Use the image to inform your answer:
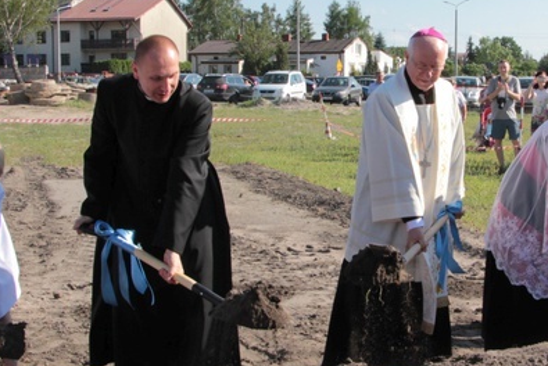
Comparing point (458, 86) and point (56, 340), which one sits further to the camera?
point (458, 86)

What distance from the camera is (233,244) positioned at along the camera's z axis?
8.77 m

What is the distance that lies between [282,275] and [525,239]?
133 inches

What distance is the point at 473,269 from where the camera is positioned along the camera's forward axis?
7660 mm

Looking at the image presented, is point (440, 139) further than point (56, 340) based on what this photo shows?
No

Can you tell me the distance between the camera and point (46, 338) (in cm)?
596

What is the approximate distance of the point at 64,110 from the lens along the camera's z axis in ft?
114

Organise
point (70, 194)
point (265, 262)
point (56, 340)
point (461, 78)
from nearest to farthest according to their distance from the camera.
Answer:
point (56, 340) < point (265, 262) < point (70, 194) < point (461, 78)

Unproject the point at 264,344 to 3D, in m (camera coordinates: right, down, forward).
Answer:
(-0.06, 1.08, 5.77)

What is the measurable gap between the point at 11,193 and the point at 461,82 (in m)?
29.1

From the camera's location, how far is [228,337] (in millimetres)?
4567

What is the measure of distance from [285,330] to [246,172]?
8.31 metres

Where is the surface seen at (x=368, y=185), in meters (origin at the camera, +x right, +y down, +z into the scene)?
(0.50, 0.01, 4.51)

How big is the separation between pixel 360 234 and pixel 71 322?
2.69m

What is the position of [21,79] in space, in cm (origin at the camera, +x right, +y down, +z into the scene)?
(-1589, -655, 5590)

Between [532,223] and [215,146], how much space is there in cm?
1575

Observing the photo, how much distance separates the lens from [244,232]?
944 cm

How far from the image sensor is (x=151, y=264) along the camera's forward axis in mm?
4195

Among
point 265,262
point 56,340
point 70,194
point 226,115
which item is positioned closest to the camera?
point 56,340

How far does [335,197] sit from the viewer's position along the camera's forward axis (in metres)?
11.4

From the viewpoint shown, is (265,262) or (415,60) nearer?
(415,60)

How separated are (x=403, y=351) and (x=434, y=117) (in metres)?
1.24

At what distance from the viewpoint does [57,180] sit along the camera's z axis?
1362 centimetres
